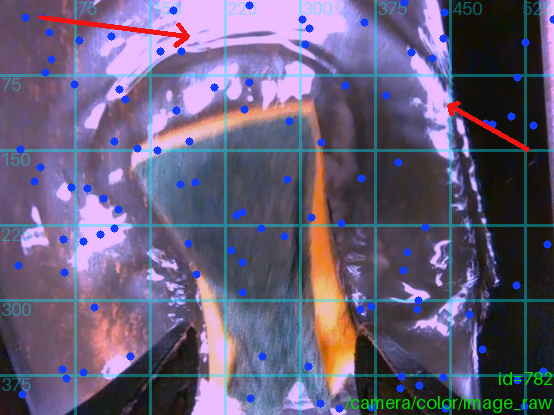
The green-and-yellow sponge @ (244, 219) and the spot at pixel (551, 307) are 9 centimetres apart.
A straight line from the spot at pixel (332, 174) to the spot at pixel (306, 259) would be 4 centimetres long.
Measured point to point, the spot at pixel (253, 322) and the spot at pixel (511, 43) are 10 centimetres apart.
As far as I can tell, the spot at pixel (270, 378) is 11 centimetres from the camera.
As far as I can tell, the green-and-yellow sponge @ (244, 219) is 10 centimetres from the camera.
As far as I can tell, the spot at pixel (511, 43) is 9 centimetres from the camera.
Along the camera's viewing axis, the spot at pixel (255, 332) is 11 centimetres out.
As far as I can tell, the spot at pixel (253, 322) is 11 centimetres from the camera.
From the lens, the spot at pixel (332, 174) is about 13 centimetres away.
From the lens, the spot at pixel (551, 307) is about 10 centimetres away.
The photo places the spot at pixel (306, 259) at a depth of 11 centimetres.
